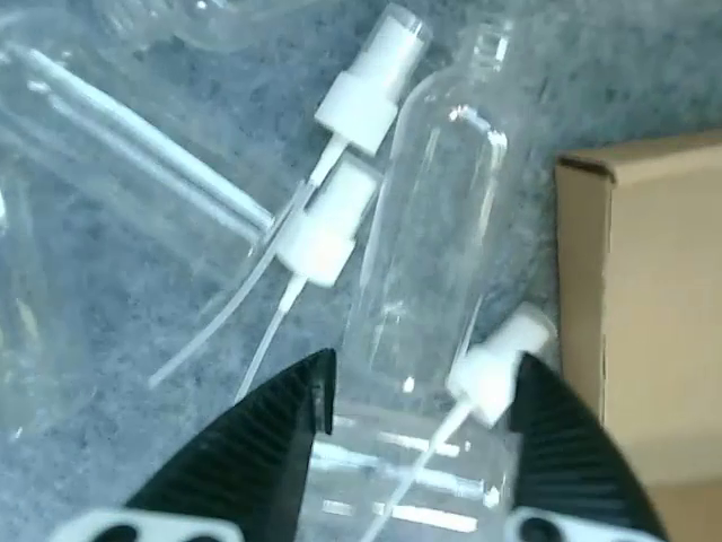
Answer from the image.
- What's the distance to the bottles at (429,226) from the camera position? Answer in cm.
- 18.6cm from the camera.
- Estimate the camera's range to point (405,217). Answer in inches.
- 7.3in from the camera.
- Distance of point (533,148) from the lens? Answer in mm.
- The camera is 180mm from point (533,148).
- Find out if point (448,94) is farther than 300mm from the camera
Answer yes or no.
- no
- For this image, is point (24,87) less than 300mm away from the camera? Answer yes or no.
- yes
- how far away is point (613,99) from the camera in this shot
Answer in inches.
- The depth is 6.9in.
